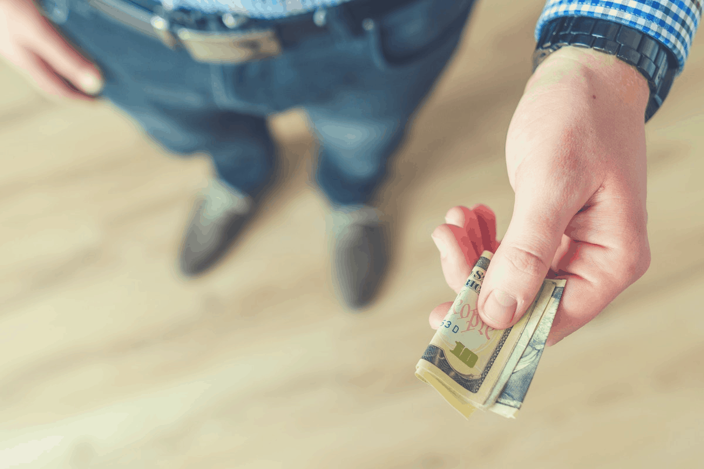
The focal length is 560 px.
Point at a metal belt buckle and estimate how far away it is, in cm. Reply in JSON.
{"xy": [220, 43], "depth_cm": 39.3}
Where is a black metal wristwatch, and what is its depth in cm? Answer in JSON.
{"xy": [613, 46], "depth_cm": 31.4}
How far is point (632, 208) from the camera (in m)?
0.305
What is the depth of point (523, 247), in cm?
30.3
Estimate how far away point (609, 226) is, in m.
0.306
